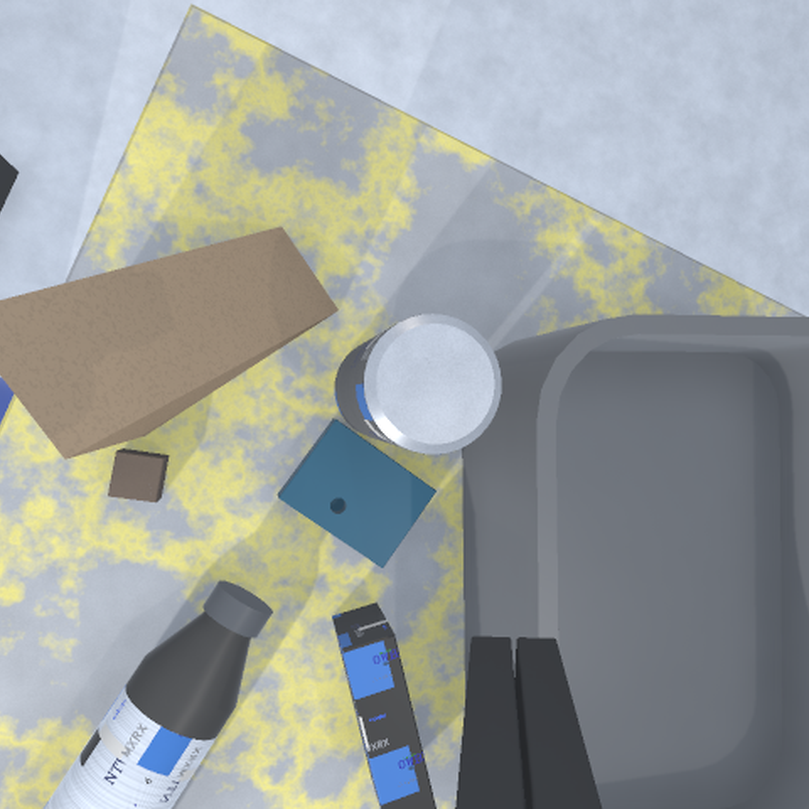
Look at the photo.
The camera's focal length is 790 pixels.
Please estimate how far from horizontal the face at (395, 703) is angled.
approximately 0 deg
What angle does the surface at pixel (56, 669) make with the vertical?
approximately 90 deg
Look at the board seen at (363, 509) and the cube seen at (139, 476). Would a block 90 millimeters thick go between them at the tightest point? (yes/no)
no
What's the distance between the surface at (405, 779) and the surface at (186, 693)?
approximately 107 millimeters
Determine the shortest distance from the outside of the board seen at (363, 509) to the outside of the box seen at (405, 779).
approximately 22 millimeters
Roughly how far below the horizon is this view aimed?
approximately 80 deg
